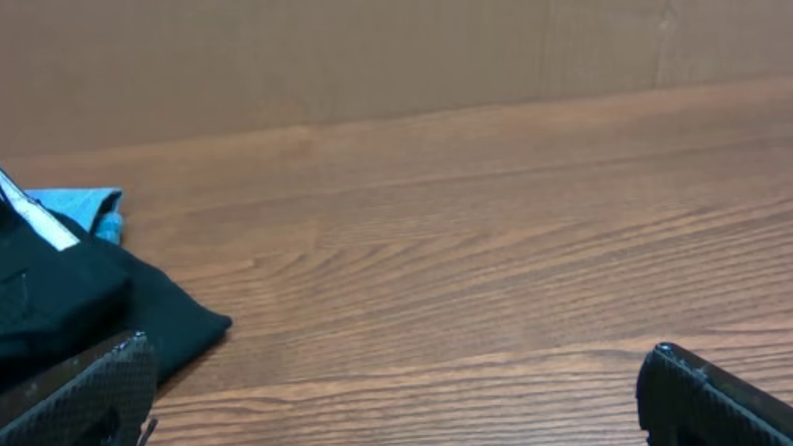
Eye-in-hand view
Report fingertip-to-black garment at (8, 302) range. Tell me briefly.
Approximately 0.268 m.
